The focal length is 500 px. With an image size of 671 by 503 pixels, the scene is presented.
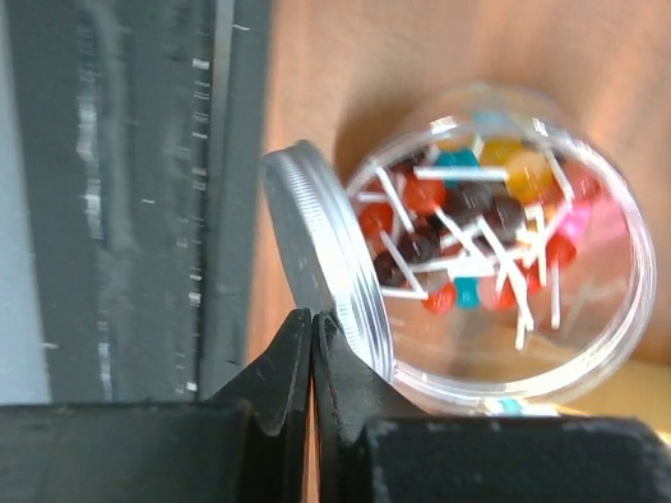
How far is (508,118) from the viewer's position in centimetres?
19.3

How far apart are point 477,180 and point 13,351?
1.083 ft

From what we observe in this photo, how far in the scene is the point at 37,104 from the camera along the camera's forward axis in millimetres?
255

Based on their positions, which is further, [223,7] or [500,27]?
[223,7]

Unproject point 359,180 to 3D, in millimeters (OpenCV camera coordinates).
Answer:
(10, -29, 211)

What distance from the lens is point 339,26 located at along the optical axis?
0.208m

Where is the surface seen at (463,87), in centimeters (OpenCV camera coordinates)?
(5.2, -6.6, 20.5)

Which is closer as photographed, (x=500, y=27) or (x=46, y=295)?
(x=500, y=27)

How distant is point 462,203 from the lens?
20.2 centimetres

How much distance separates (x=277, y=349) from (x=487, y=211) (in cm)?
12.2

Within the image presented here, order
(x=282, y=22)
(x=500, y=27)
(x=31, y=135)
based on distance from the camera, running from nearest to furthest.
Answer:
(x=500, y=27)
(x=282, y=22)
(x=31, y=135)

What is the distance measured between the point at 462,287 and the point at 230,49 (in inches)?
5.82

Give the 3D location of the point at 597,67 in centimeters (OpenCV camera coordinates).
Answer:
(9.7, -6.8, 19.0)

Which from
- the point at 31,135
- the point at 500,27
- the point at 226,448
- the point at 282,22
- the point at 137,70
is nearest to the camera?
the point at 226,448

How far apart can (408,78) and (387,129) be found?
0.075 feet

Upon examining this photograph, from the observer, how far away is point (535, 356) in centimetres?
23.9

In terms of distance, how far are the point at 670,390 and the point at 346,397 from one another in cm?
20.2

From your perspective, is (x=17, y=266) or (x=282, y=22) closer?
(x=282, y=22)

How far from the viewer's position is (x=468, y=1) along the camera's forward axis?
19.2cm

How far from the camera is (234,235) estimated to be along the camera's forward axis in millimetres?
263

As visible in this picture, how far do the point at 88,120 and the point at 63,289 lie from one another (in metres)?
0.112

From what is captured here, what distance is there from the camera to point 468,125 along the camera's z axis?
0.194m

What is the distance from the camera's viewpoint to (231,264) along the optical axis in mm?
270
